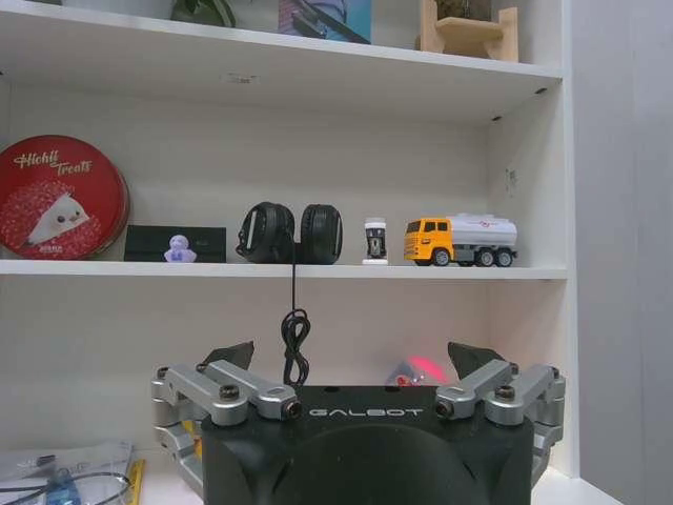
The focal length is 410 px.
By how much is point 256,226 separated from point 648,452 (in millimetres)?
1124

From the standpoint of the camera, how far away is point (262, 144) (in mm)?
805

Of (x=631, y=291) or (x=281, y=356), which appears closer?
(x=281, y=356)

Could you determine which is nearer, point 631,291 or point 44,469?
point 44,469

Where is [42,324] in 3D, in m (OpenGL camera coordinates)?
(-0.503, -0.121, -0.715)

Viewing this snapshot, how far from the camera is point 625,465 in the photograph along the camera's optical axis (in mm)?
995

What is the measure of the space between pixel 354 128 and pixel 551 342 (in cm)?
54.6

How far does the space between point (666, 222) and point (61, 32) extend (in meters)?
1.345

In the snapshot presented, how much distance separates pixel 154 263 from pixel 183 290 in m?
0.236

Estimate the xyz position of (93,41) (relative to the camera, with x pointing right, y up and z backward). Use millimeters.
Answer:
(-337, 306, -581)

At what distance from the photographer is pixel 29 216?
65.3cm

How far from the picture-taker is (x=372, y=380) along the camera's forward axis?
32.63 inches

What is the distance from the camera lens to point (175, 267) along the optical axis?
541mm

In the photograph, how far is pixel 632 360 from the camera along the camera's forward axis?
1013 mm

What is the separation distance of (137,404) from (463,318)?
0.662m

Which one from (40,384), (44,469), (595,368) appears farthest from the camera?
(595,368)

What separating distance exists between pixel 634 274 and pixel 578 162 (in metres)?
0.317

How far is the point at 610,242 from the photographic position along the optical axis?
101.4 centimetres

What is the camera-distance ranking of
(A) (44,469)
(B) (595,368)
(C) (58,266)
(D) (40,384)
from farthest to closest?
1. (B) (595,368)
2. (D) (40,384)
3. (A) (44,469)
4. (C) (58,266)

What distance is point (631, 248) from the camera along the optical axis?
1.025 m

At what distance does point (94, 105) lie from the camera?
2.442 ft

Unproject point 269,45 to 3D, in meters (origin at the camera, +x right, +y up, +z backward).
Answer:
(-0.086, 0.304, -0.589)

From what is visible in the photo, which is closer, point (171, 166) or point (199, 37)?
point (199, 37)
